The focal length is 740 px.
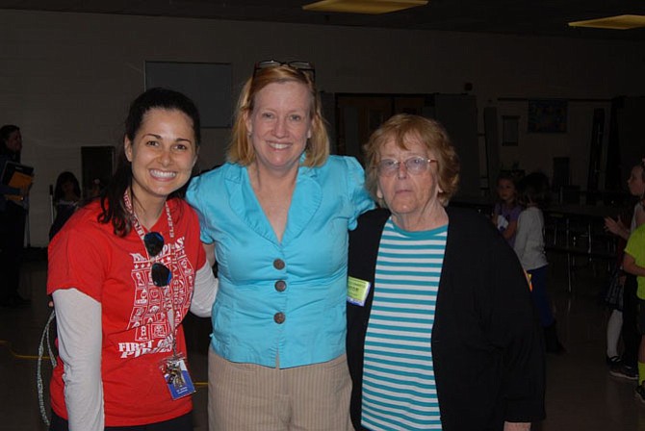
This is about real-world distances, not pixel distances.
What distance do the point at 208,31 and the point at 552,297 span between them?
7355 mm

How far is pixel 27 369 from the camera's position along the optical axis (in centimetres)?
559

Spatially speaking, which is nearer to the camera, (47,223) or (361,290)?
(361,290)

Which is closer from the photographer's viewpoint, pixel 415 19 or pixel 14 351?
pixel 14 351

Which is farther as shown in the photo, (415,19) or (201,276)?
(415,19)

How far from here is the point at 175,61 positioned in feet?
40.2

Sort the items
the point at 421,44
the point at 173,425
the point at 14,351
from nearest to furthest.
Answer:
the point at 173,425 → the point at 14,351 → the point at 421,44

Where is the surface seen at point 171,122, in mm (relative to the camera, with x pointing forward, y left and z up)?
(2053, 420, 259)

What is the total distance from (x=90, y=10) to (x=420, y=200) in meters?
10.3

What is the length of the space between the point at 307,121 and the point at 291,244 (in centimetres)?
38

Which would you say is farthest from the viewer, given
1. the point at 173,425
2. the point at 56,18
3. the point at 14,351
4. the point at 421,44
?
the point at 421,44

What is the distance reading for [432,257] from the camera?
2.12 metres

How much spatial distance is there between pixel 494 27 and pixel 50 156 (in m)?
8.20

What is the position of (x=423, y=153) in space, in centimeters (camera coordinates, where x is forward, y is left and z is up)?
(214, -29, 18)

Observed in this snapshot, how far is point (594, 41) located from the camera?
16.0 meters

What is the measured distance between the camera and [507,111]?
1516 cm

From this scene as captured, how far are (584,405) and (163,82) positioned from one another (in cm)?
923

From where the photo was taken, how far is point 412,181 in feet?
6.98

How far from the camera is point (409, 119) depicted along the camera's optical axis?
2.17 m

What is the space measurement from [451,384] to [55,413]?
43.2 inches

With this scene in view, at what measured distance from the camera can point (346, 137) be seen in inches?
540

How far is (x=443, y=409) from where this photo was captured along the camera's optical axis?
2.09m

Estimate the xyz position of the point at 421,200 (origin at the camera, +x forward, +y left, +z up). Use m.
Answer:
(2.14, -0.29, 0.04)
